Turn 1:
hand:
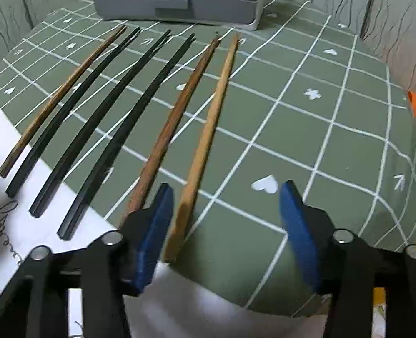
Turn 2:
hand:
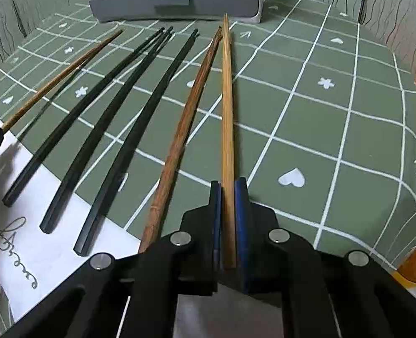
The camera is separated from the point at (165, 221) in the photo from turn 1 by 11.0 centimetres.
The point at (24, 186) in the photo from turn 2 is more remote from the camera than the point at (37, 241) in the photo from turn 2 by 2.3 centimetres.
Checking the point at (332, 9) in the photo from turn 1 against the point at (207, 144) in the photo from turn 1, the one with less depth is the point at (207, 144) in the photo from turn 1.
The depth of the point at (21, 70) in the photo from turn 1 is 25.0 centimetres.
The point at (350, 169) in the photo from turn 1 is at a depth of 15.9 centimetres.
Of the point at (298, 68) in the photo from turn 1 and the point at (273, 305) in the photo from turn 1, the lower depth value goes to the point at (273, 305) in the photo from turn 1.
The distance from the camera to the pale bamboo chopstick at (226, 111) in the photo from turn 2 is 16.8 centimetres.
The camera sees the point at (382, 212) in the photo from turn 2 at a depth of 13.1 centimetres.
